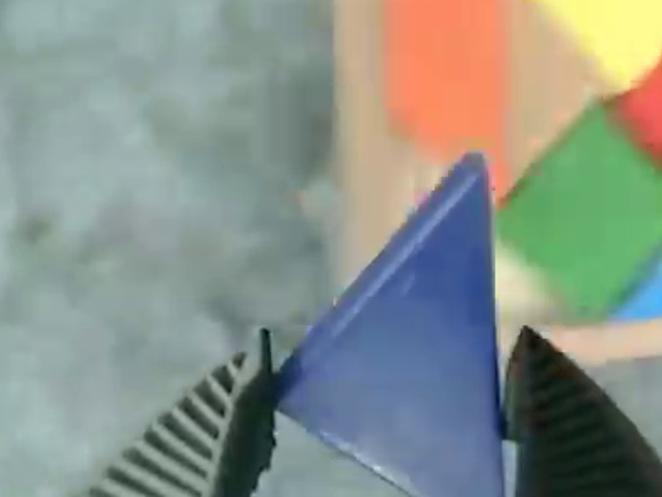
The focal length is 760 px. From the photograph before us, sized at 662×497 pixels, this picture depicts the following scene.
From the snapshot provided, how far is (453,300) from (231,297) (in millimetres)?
78

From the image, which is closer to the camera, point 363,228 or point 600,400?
point 600,400

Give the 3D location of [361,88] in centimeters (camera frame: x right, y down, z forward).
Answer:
(0.7, -3.4, 16.4)

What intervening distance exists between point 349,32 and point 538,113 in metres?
0.045

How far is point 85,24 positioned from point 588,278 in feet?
0.410

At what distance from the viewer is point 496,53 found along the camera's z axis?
0.542 ft

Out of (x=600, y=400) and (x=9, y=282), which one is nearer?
(x=600, y=400)

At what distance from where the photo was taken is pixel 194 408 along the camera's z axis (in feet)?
0.349

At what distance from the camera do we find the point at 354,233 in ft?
0.561

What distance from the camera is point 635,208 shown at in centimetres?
17.3

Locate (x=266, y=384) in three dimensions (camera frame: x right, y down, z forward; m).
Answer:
(-0.010, 0.021, 0.116)

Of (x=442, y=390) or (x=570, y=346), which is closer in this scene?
(x=442, y=390)

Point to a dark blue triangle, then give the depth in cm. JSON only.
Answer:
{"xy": [415, 347], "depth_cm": 11.4}

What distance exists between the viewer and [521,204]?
171 millimetres

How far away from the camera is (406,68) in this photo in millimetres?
164

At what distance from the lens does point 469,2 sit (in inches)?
6.41

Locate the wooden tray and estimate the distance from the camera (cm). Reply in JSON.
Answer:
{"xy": [352, 69], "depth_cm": 16.4}

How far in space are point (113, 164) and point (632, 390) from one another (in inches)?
5.41

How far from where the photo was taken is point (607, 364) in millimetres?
189
